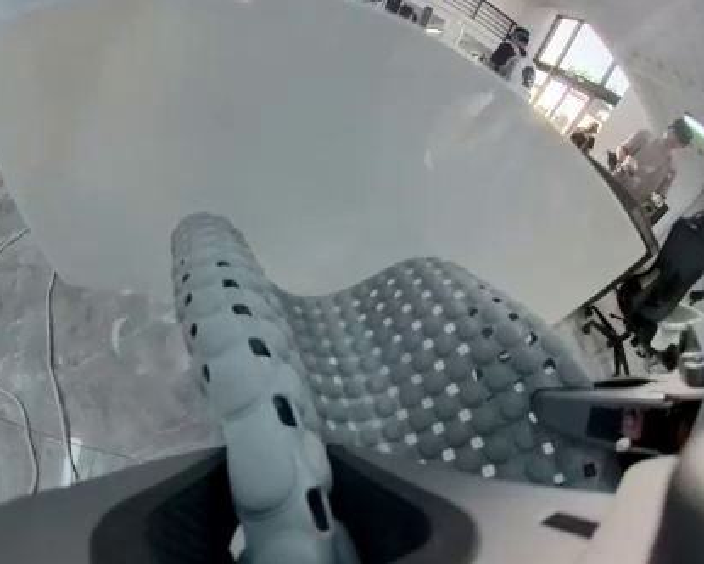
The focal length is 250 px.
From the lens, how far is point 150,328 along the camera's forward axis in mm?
431

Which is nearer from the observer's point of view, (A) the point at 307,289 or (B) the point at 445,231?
(B) the point at 445,231

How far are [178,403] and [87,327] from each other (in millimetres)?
282

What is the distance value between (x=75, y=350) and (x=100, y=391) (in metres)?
0.116

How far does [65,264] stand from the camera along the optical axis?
0.352 m

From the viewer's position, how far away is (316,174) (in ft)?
1.171

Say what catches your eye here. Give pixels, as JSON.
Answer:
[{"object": "mat", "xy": [441, 371]}]

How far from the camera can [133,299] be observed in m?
0.448

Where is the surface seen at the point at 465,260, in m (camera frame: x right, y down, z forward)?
(0.228, -0.045, 0.521)

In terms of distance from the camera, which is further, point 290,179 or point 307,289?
point 307,289

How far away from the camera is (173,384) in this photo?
38.8cm

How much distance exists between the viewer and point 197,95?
24.3 centimetres

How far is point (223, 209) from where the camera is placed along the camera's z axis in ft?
1.210

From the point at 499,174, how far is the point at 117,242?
663mm

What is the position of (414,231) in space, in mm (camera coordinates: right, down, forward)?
(109, -87, 456)

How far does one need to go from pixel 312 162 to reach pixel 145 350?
18.77 inches

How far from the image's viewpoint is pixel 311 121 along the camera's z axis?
30.1cm
